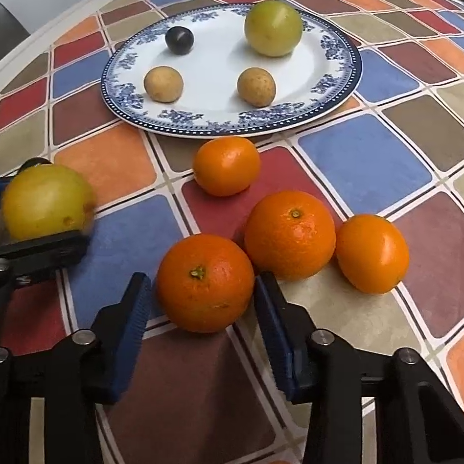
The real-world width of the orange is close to 1.5 inches.
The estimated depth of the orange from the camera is 4.2 inches.
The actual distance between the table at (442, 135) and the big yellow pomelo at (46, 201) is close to 9.9 inches.
